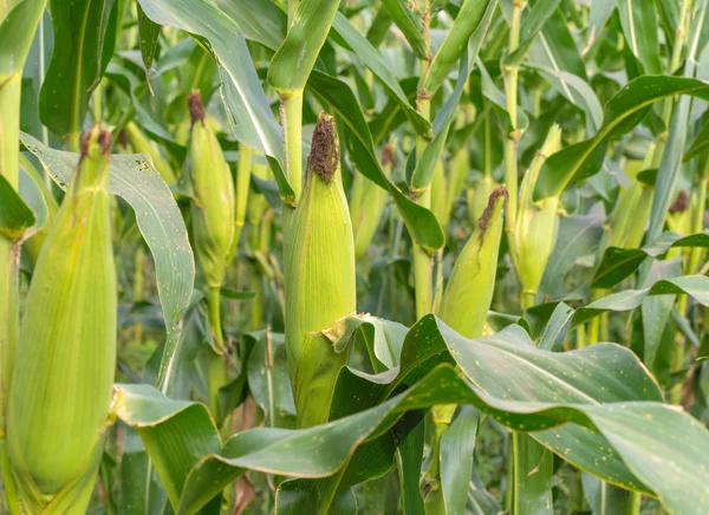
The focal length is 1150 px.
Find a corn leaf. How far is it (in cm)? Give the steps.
Location: (150, 226)
Endpoints: (25, 134), (171, 386)
Size in the image = √((171 - 25)² + (386 - 134)²) = 291 px
Physical size ≈ 23.6 cm
Depth = focal length × physical size / size in the image = 1150 × 23.6 / 291 = 93.3 cm
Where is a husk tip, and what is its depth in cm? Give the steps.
Location: (324, 149)
Endpoints: (324, 112), (324, 181)
Size in the image = 181 - 112 = 69 px
Physical size ≈ 5.5 cm
Depth = focal length × physical size / size in the image = 1150 × 5.5 / 69 = 91.7 cm
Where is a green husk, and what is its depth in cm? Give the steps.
Location: (67, 349)
Endpoints: (46, 512), (96, 129)
Size in the image = √((96 - 46)² + (512 - 129)²) = 386 px
Physical size ≈ 25.6 cm
Depth = focal length × physical size / size in the image = 1150 × 25.6 / 386 = 76.3 cm
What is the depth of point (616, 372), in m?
0.839
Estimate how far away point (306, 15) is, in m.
0.975
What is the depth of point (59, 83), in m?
1.126
